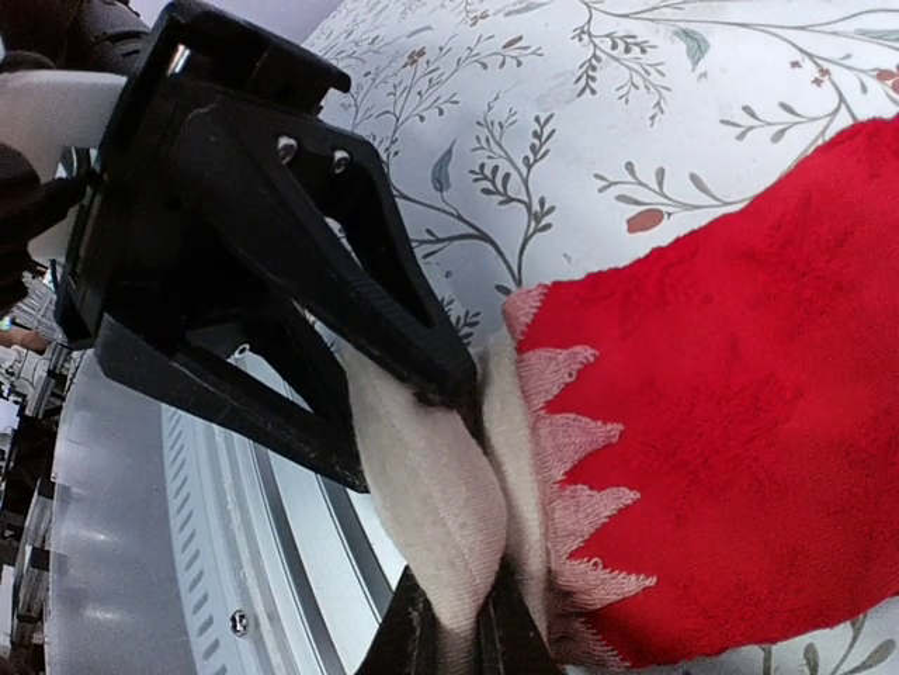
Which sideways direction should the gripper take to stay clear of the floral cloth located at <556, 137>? Left
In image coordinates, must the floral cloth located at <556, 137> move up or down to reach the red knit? Down
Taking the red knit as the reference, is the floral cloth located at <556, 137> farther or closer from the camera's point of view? Farther
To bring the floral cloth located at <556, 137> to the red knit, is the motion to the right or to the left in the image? Right
